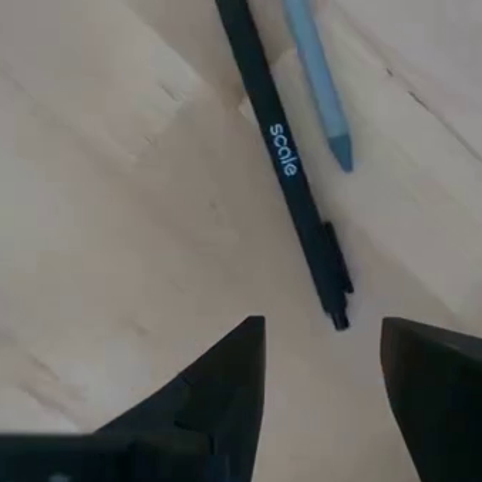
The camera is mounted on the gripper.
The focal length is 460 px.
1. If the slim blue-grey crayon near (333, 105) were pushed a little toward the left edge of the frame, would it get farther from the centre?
no
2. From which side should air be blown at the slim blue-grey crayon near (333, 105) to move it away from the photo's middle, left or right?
left
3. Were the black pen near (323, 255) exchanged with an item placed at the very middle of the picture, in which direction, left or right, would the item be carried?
right
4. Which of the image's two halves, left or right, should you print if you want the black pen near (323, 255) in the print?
right
